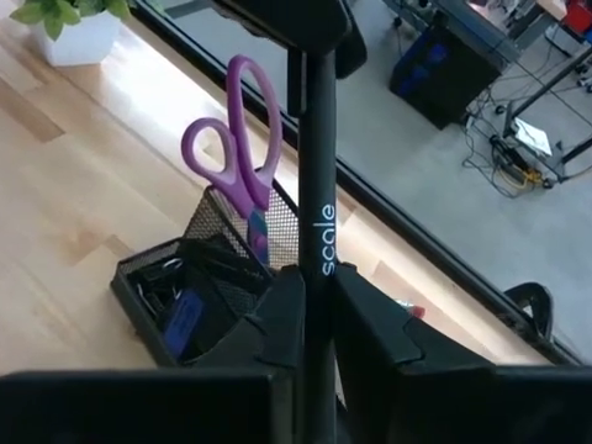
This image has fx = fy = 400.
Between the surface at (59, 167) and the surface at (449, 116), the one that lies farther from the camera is the surface at (449, 116).
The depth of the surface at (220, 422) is four centimetres.
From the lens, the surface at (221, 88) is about forty-nine centimetres away.
